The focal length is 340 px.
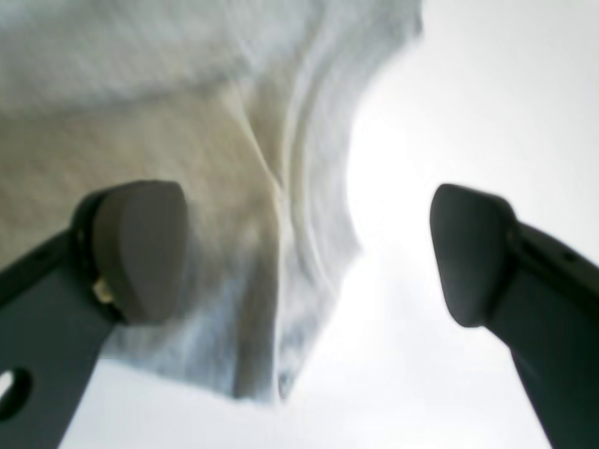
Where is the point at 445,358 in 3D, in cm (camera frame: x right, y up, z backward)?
(7.7, -7.1, -18.0)

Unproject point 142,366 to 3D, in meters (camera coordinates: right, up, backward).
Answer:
(-0.068, -0.062, -0.149)

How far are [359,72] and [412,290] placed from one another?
0.385 feet

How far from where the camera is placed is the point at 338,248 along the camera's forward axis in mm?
168

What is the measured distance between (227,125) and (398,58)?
10.2cm

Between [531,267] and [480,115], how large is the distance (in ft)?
0.549

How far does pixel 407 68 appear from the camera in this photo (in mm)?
189

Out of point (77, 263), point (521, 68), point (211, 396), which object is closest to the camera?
point (77, 263)

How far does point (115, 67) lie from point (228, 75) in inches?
1.96

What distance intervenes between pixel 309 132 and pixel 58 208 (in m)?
0.114

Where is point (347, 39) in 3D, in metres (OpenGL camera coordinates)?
(0.025, 0.097, -0.179)

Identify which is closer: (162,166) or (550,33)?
(162,166)

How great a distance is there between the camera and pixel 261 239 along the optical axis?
0.157 metres

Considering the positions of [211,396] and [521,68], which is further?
[521,68]

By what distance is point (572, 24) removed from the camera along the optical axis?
22.8cm

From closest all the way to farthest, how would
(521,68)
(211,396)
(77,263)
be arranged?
(77,263) → (211,396) → (521,68)

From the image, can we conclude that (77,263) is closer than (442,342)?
Yes

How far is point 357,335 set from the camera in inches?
6.72

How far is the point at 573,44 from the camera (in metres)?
0.226

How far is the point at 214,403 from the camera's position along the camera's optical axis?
153 millimetres

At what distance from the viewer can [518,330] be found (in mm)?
66

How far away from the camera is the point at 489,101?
201 mm
